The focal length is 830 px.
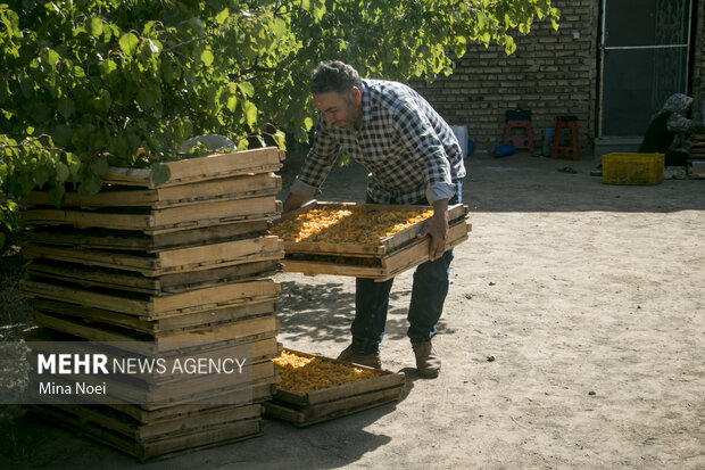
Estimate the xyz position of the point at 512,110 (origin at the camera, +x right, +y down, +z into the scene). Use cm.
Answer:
(332, -257, 1731)

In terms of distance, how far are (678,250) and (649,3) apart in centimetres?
1463

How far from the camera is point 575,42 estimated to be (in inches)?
666

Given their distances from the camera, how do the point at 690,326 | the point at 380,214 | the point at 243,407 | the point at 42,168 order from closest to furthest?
the point at 42,168 → the point at 243,407 → the point at 380,214 → the point at 690,326

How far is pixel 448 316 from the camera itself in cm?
700

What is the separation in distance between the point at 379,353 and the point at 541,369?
1.12 metres

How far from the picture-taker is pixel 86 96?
4.06 m

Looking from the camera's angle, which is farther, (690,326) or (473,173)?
(473,173)

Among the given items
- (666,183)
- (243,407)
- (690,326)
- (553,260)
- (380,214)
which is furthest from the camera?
(666,183)

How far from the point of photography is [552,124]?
17.4 meters

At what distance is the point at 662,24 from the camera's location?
1981cm

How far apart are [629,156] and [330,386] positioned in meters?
10.1

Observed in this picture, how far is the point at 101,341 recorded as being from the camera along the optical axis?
4500 mm

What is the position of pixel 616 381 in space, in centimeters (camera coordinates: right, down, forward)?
(172, 95, 541)

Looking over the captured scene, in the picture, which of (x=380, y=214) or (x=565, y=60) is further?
(x=565, y=60)

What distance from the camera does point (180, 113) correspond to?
198 inches

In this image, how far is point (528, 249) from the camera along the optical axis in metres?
9.40

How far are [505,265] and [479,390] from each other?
3474mm

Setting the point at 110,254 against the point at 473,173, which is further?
the point at 473,173

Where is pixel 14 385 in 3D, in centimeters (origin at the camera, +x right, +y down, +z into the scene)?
(-219, 97, 540)

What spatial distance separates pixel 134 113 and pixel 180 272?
3.71 feet

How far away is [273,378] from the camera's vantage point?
468cm

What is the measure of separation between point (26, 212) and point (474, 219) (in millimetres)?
7240
